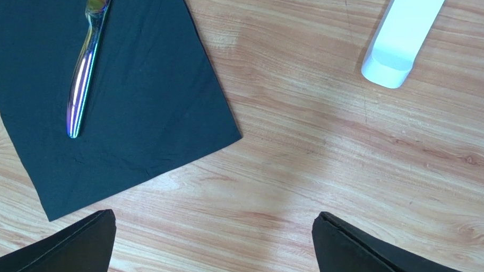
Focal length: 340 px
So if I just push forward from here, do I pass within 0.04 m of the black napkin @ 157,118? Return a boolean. False
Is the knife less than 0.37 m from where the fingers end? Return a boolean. True
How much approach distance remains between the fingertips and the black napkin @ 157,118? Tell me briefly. Estimated 0.142 m.
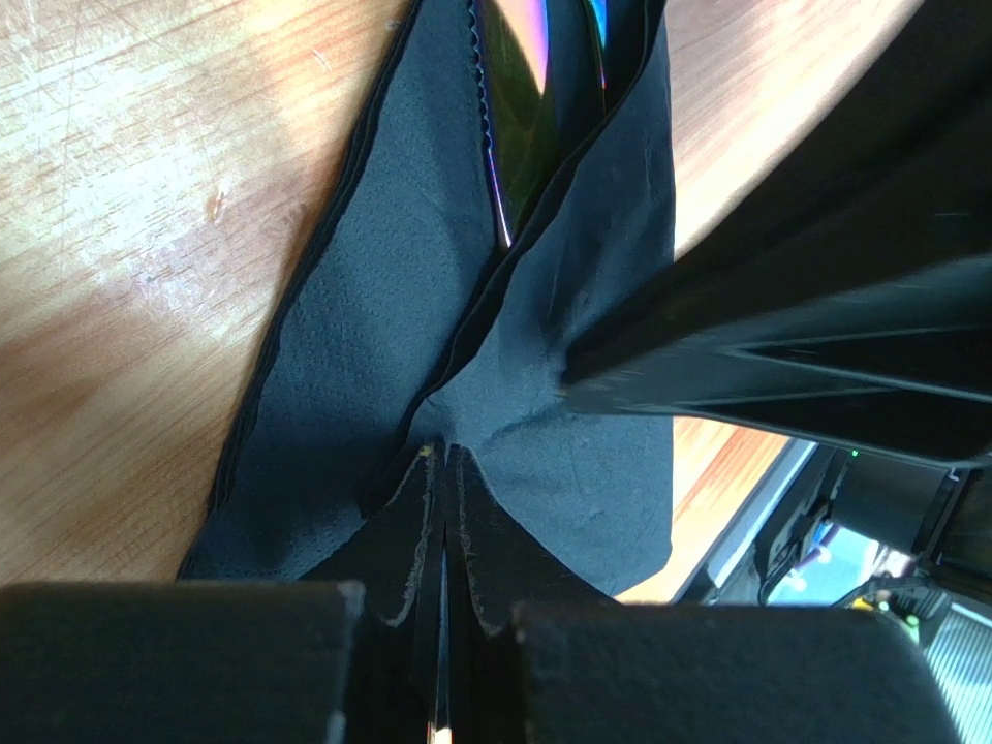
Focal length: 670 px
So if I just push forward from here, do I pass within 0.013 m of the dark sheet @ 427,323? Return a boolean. False
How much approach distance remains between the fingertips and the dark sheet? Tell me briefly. Estimated 0.014 m.
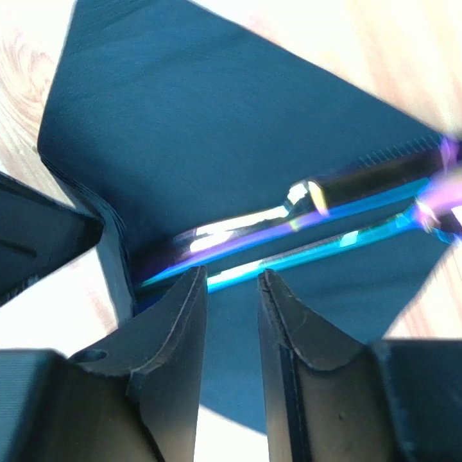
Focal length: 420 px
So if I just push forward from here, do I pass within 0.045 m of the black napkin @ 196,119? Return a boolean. True
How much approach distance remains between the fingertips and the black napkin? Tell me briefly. Estimated 0.078 m.
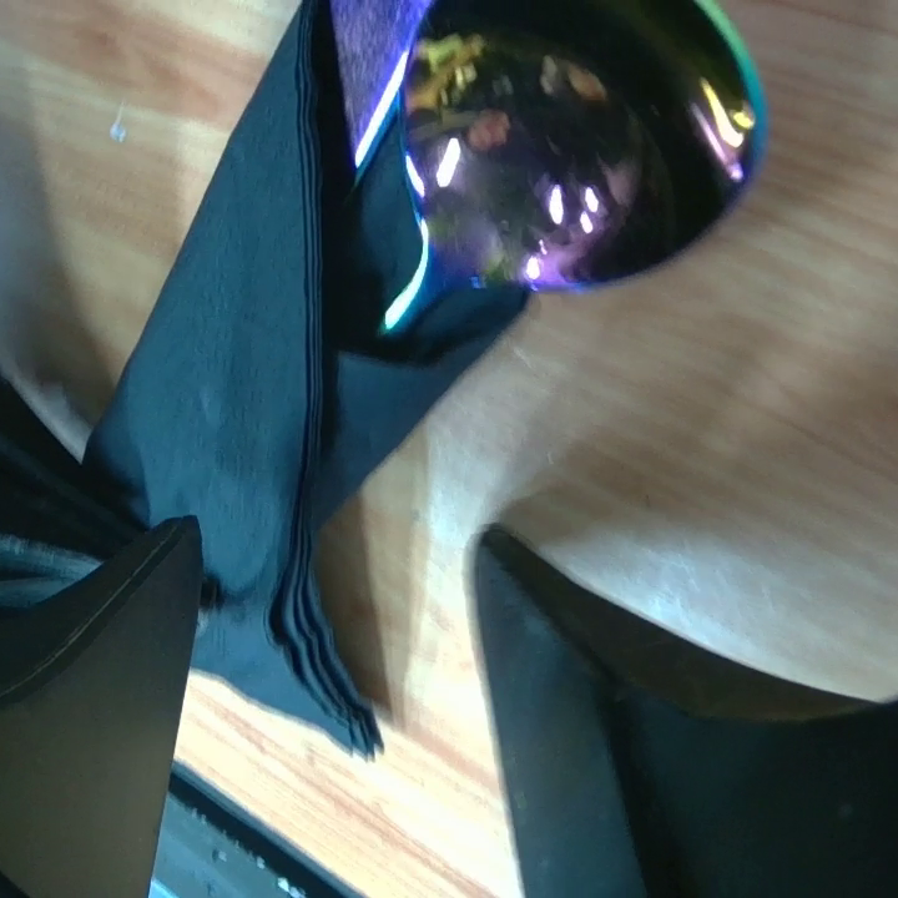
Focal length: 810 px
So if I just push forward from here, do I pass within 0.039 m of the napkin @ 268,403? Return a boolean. True
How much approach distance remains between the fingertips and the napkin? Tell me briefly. Estimated 0.021 m.
